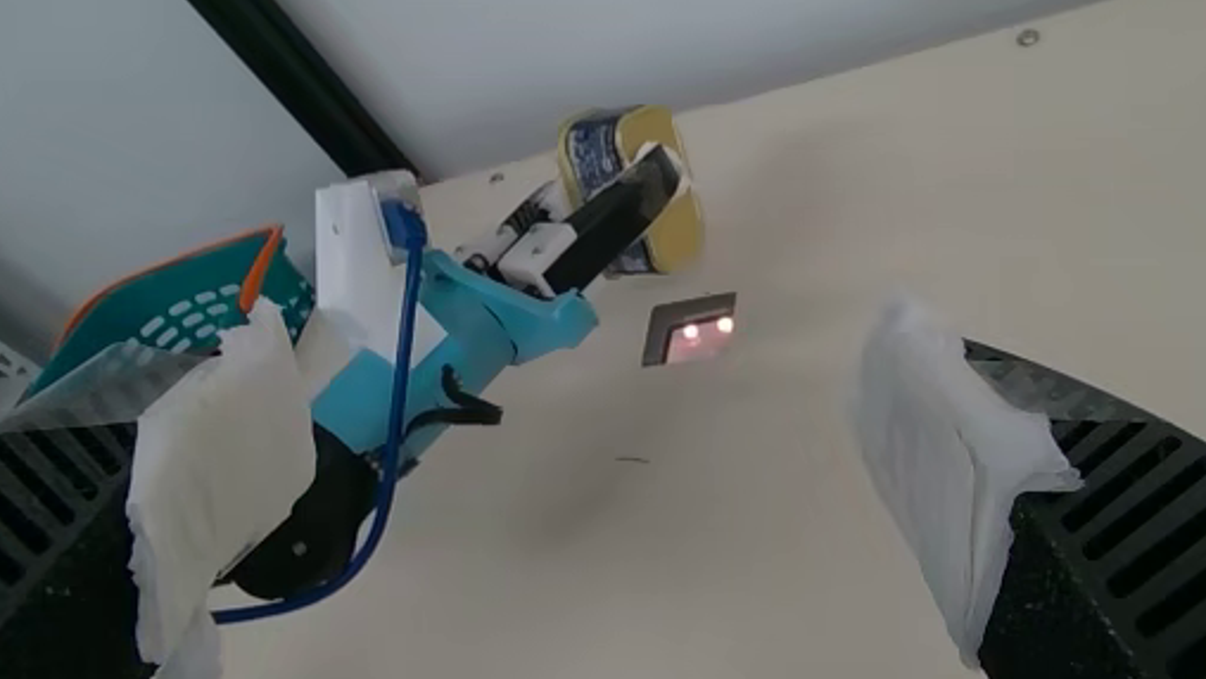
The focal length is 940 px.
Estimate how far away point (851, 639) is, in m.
0.450
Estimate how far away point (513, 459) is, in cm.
62.5
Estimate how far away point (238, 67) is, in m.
0.859
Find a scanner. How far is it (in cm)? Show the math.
Position in the image: (689, 328)
Edges: (646, 337), (735, 321)
Apparent span = sqrt((735 - 646)**2 + (337 - 321)**2) = 90 px
True span ~ 6.3 cm
Distance = focal length * true span / apparent span = 940 * 6.3 / 90 = 65.8 cm
